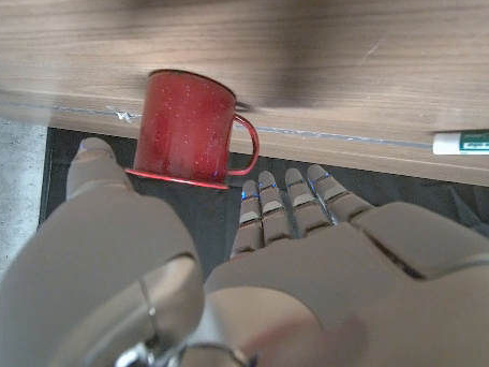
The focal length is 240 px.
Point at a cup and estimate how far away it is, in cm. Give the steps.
Pixel: (187, 126)
Edges: (187, 183), (212, 79)
Size in the image = sqrt((212 - 187)^2 + (183 - 79)^2) = 107 px
True size: about 7.8 cm
Distance from the camera = focal length * true size / size in the image = 240 * 7.8 / 107 = 17.5 cm
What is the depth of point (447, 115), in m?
0.182
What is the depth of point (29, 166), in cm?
81.4
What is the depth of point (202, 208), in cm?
63.3
